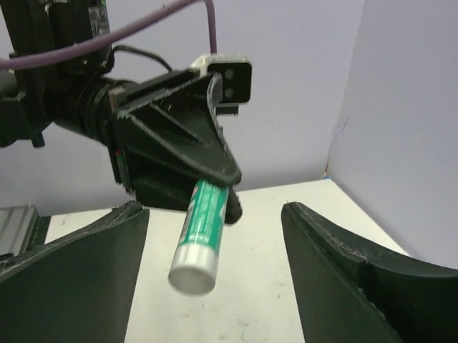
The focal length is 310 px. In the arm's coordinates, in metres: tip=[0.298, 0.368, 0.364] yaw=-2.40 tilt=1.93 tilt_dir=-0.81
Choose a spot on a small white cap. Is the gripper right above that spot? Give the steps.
Small white cap: at (192, 276)
Spot straight below the gripper: (214, 209)
Offset right in the image ≈ -0.008 m
Offset up in the image ≈ -0.032 m
Image right, in the arm's axes = (cos(yaw), sin(yaw)) = (cos(-2.40), sin(-2.40)) = (-0.737, -0.675)
Image up, in the arm's axes = (-sin(yaw), cos(yaw)) = (0.675, -0.737)
Move = offset right × image right + offset up × image up = -0.008 × (-0.737, -0.675) + (-0.032) × (0.675, -0.737) = (-0.016, 0.029) m
Goal = tip + move = (0.298, 0.368) + (-0.016, 0.029) = (0.282, 0.397) m
Length of the move = √((-0.016)² + 0.029²) = 0.033 m
Lined up (within 0.02 m)? 0.033 ≥ 0.02, so no
